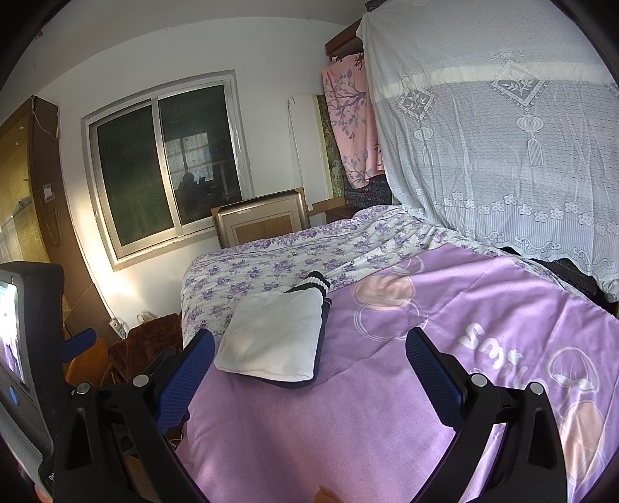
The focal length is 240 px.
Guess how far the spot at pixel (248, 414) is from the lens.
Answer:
That's 29.9 centimeters.
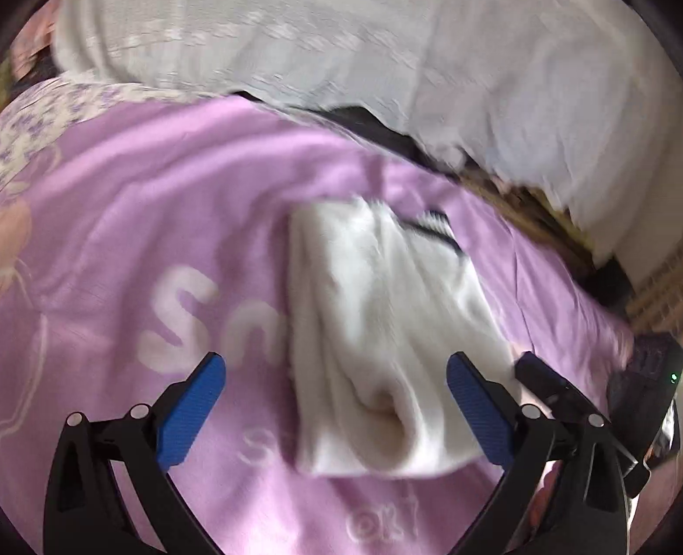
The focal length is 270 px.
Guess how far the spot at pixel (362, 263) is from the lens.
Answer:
That's 19.1 centimeters.
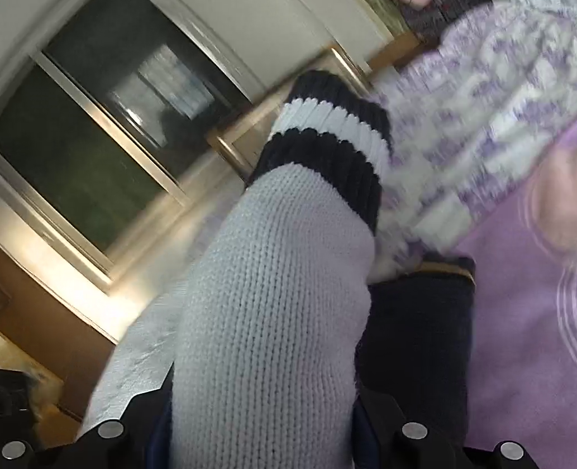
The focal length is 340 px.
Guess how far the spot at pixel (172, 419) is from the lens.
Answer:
That's 7.8 centimeters.
